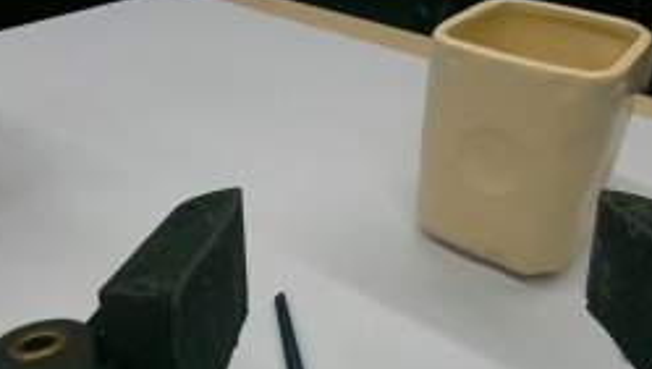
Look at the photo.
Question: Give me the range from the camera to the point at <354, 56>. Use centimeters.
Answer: 52

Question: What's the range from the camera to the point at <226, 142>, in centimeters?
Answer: 39

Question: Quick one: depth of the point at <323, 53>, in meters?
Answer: 0.52

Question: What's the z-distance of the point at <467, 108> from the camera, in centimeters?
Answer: 24

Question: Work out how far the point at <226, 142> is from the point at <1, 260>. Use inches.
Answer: 6

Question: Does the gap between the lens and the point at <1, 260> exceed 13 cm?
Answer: Yes.

